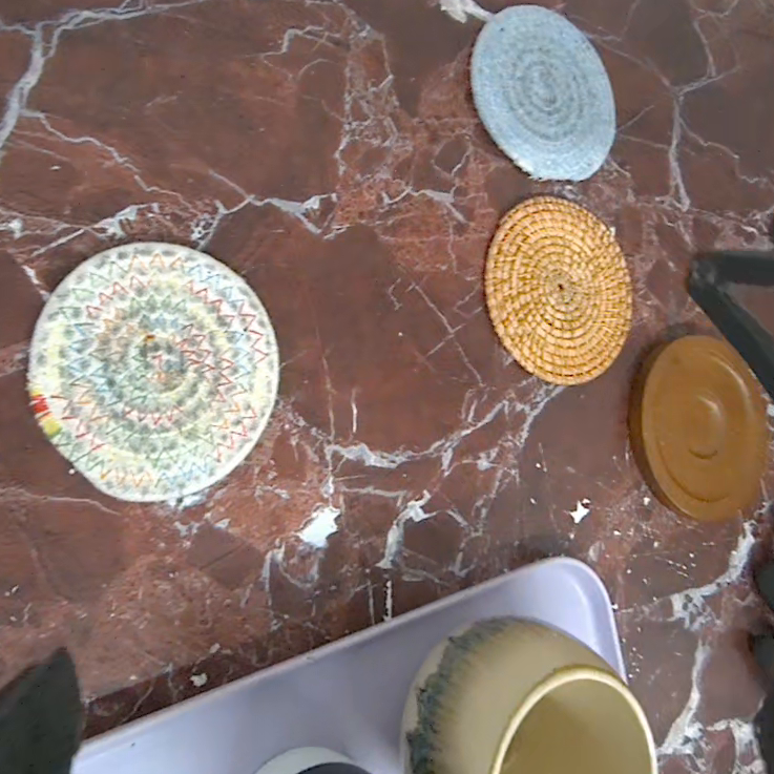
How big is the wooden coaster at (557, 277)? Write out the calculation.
True span: about 10.5 cm
Edges: (558, 199), (558, 383)
Span in the image = 383 - 199 = 184 px
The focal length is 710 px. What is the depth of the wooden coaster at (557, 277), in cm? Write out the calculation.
Distance from the camera = focal length * true span / span in the image = 710 * 10.5 / 184 = 40.5 cm
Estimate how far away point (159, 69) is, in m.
0.344
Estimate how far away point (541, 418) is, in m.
0.411
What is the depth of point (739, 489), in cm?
45.5
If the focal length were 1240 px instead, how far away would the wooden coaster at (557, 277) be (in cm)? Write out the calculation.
Distance from the camera = focal length * true span / span in the image = 1240 * 10.5 / 184 = 70.8 cm
